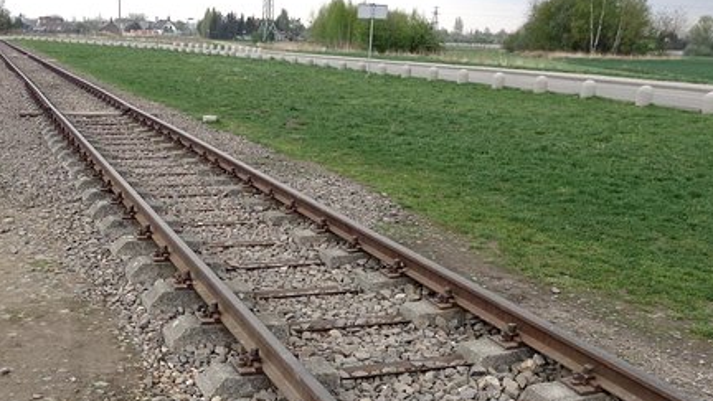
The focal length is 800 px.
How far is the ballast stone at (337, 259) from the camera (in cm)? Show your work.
Endpoints: (319, 258), (361, 255)
True size ≈ 36.4 cm
Size in pixels = √((361 - 319)² + (258 - 255)²) = 42 px
Distance from the camera = focal length × true size / size in pixels = 800 × 36.4 / 42 = 693.3 cm
